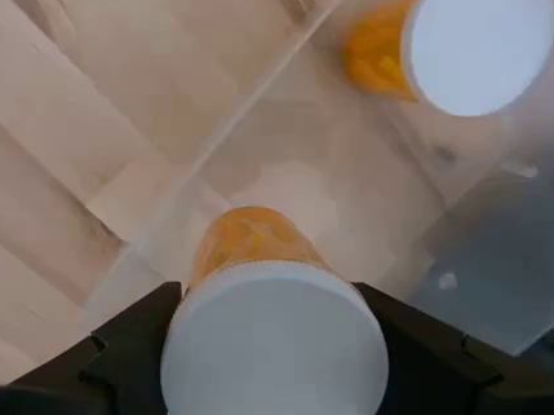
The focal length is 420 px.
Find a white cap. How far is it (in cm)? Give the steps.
Location: (274, 363)
Edge pixels: (163, 358), (386, 358)
Apparent span = 386 - 163 = 223 px
Actual span ≈ 4.1 cm
Depth = focal length × actual span / apparent span = 420 × 4.1 / 223 = 7.7 cm
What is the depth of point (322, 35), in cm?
18.3
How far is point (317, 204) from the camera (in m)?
0.214
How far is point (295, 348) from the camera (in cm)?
7.6
